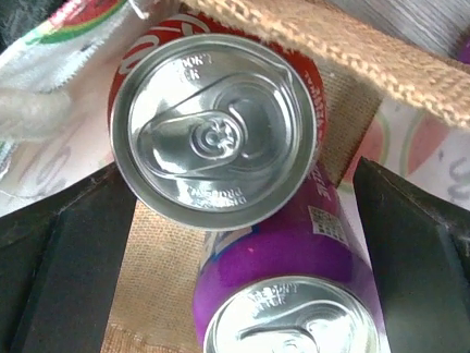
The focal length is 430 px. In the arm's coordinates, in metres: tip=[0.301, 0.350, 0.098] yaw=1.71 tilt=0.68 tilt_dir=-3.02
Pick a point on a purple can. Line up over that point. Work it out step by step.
Purple can: pixel (289, 326)
Going straight down, the gripper lands at: (244, 169)
Error right in the picture: about 0.013 m
Error up in the picture: about -0.039 m
Picture right, in the arm's axes = (cos(yaw), sin(yaw)) = (cos(1.71), sin(1.71)) = (-0.139, 0.990)
Picture up, in the arm's axes = (-sin(yaw), cos(yaw)) = (-0.990, -0.139)
Move = error right * picture right + error up * picture up = 0.013 * (-0.139, 0.990) + (-0.039) * (-0.990, -0.139) = (0.037, 0.018) m
New position = tip + move = (0.301, 0.350) + (0.037, 0.018) = (0.338, 0.368) m
Length of the move = sqrt(0.037^2 + 0.018^2) = 0.041 m
Lined up before moving (within 0.02 m)? 0.041 >= 0.02, so no
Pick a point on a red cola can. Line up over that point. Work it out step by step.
Red cola can: pixel (215, 137)
Going straight down, the gripper lands at: (244, 169)
Error right in the picture: about -0.007 m
Error up in the picture: about 0.019 m
Picture right, in the arm's axes = (cos(yaw), sin(yaw)) = (cos(1.71), sin(1.71)) = (-0.139, 0.990)
Picture up, in the arm's axes = (-sin(yaw), cos(yaw)) = (-0.990, -0.139)
Move = error right * picture right + error up * picture up = -0.007 * (-0.139, 0.990) + 0.019 * (-0.990, -0.139) = (-0.018, -0.010) m
New position = tip + move = (0.301, 0.350) + (-0.018, -0.010) = (0.283, 0.340) m
Length of the move = sqrt((-0.018)^2 + (-0.010)^2) = 0.021 m
Lined up before moving (within 0.02 m)? 0.021 >= 0.02, so no
